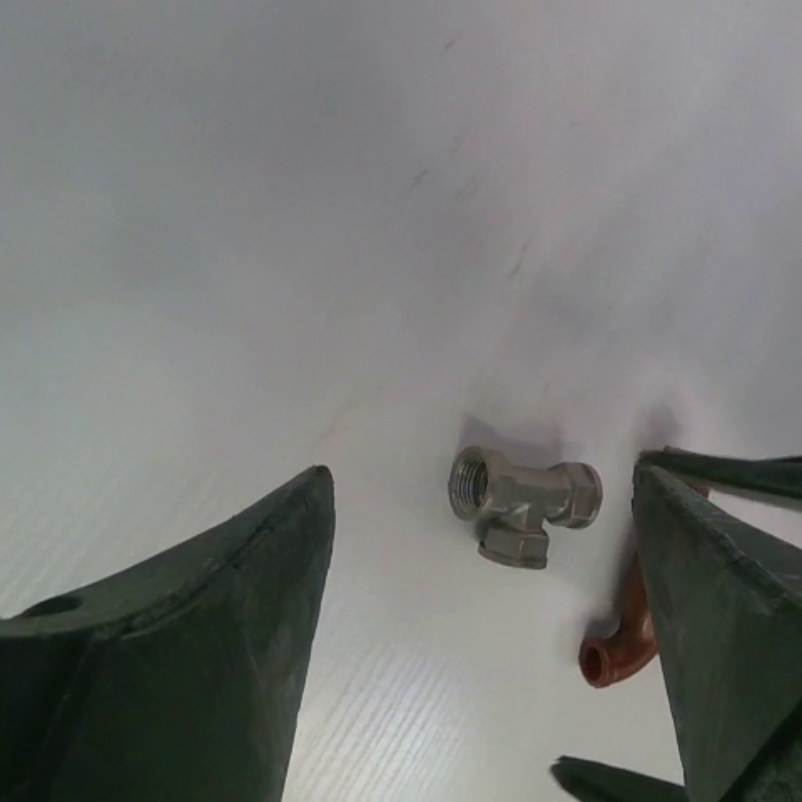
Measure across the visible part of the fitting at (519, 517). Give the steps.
True size: about 3.4 cm
Edge pixels: (512, 565), (528, 467)
Size in pixels = sqrt((528 - 512)^2 + (565 - 467)^2) = 99 px
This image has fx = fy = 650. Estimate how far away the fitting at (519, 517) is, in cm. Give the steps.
Distance = focal length * true size / size in pixels = 650 * 3.4 / 99 = 22.3 cm
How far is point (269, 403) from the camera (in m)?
0.196
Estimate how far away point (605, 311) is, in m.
0.266
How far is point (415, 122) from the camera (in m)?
0.209
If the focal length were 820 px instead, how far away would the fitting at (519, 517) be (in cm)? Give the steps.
Distance = focal length * true size / size in pixels = 820 * 3.4 / 99 = 28.2 cm
